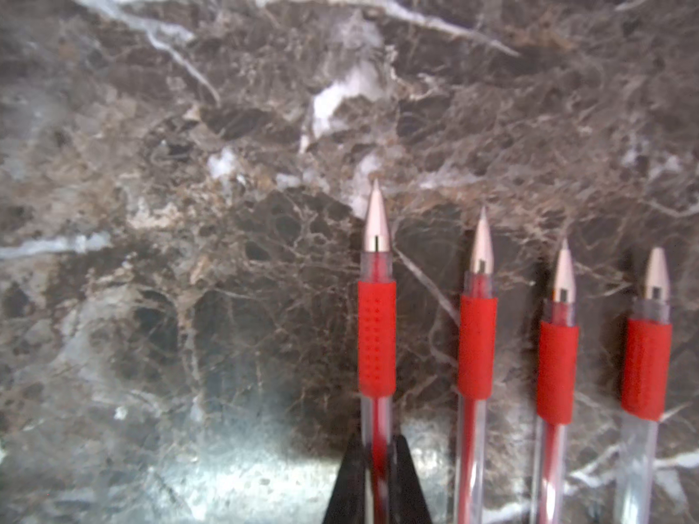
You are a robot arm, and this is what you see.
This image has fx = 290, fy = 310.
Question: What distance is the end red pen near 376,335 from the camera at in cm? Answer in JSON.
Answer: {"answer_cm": 8.1}

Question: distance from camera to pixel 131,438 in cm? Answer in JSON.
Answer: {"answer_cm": 10.1}

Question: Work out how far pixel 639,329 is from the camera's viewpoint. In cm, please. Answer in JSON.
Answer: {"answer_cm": 8.7}

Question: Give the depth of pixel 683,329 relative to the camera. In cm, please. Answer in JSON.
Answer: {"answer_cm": 9.3}

